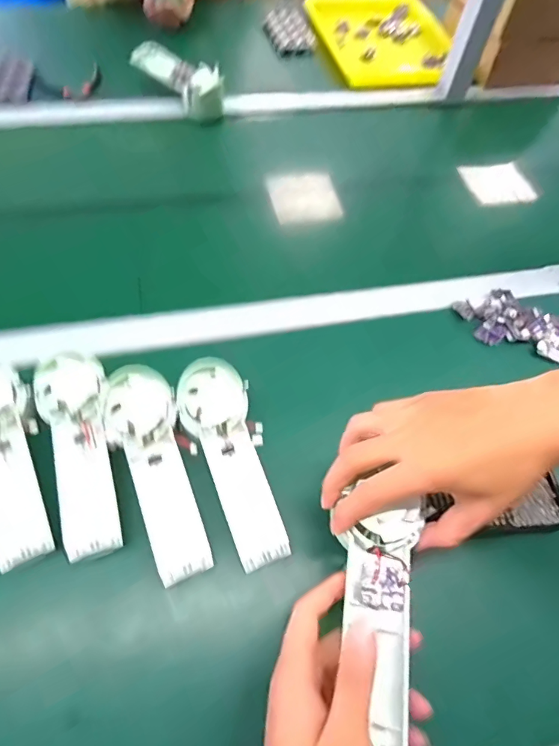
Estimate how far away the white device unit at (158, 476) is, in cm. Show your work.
Opposite edges: (128, 365), (180, 582)
True span: about 19.2 cm
Span in the image = sqrt((180 - 128)^2 + (582 - 365)^2) = 223 px
Focal length: about 430 px
Depth = focal length * true span / span in the image = 430 * 19.2 / 223 = 37.0 cm
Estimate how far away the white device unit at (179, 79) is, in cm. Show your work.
Opposite edges: (129, 62), (223, 98)
True span: about 16.2 cm
Span in the image = sqrt((223 - 129)^2 + (98 - 62)^2) = 101 px
Depth = focal length * true span / span in the image = 430 * 16.2 / 101 = 69.0 cm
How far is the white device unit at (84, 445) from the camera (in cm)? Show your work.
Opposite edges: (64, 354), (86, 558)
True span: about 17.7 cm
Span in the image = sqrt((86 - 64)^2 + (558 - 354)^2) = 205 px
Depth = focal length * true span / span in the image = 430 * 17.7 / 205 = 37.1 cm
